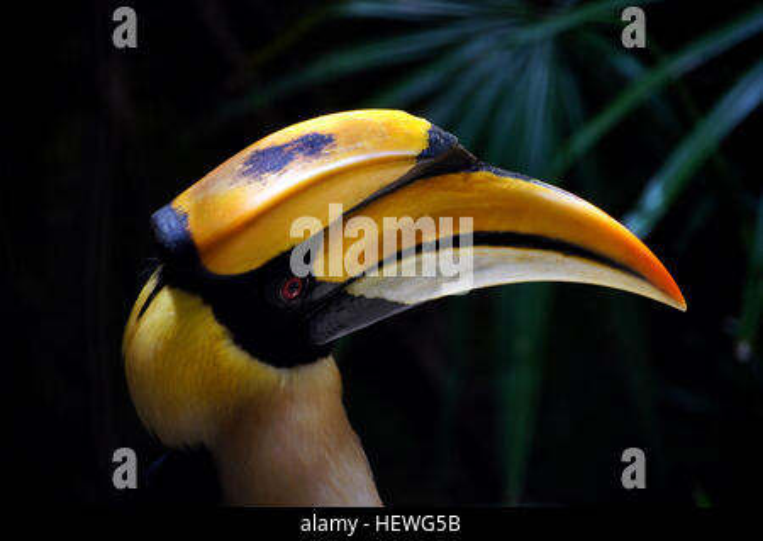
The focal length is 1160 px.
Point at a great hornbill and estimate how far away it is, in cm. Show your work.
Pixel: (287, 324)
Edge pixels: (134, 395), (541, 182)
Size in pixels = √((541 - 134)² + (395 - 182)²) = 459 px
Physical size ≈ 30.0 cm
Depth = focal length · physical size / size in pixels = 1160 · 30.0 / 459 = 75.8 cm
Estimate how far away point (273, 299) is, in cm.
75.1
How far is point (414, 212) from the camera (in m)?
0.759
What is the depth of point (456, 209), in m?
0.764
